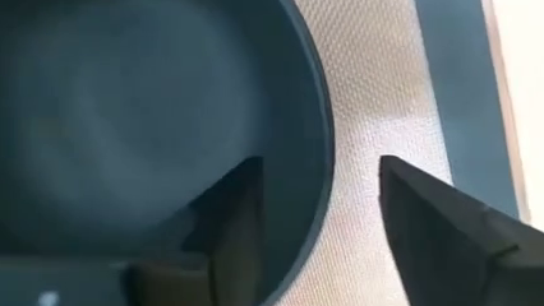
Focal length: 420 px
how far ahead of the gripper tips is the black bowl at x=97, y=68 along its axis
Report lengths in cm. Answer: about 5.9 centimeters
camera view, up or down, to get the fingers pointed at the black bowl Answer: up
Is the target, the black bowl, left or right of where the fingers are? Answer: left
